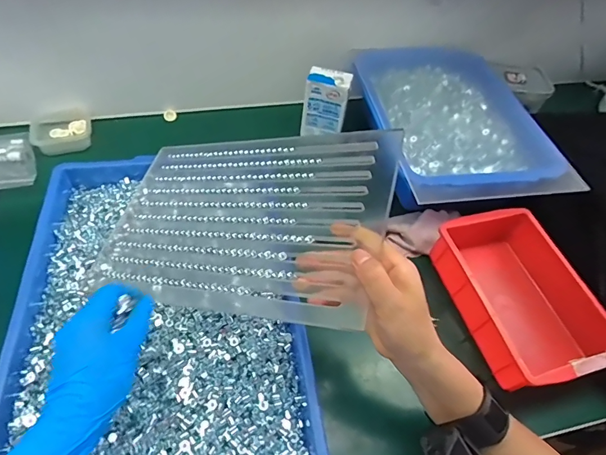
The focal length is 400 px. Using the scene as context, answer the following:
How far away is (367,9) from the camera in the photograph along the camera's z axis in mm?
752

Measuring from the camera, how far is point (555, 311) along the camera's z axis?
49.6cm

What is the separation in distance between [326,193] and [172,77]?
0.700 metres

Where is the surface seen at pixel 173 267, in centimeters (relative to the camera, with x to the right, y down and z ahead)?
(-13.4, 4.1, 40.3)

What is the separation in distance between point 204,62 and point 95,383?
805mm

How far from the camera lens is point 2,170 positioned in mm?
540

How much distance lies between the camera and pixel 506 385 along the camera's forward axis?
1.418 ft

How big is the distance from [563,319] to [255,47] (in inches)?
30.77

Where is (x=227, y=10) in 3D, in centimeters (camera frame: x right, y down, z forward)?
(-16.4, -46.6, 84.8)

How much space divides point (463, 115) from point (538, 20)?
1.442 ft

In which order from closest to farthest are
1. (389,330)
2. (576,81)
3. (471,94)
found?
(389,330)
(471,94)
(576,81)

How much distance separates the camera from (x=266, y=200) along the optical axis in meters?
0.410

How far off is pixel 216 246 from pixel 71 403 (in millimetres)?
179

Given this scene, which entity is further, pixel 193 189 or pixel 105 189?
pixel 105 189

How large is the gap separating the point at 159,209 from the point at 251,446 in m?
0.277

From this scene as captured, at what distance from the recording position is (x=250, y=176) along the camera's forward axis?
1.441 feet

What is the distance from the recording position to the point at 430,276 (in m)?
0.519

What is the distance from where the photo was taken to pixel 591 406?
0.458 metres

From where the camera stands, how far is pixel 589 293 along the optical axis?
1.496 feet

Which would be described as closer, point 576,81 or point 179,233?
point 179,233

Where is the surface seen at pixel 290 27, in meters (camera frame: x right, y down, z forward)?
(-0.027, -0.427, 0.846)

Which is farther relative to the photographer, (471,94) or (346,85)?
(471,94)

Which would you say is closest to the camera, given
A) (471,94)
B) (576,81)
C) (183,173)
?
(183,173)
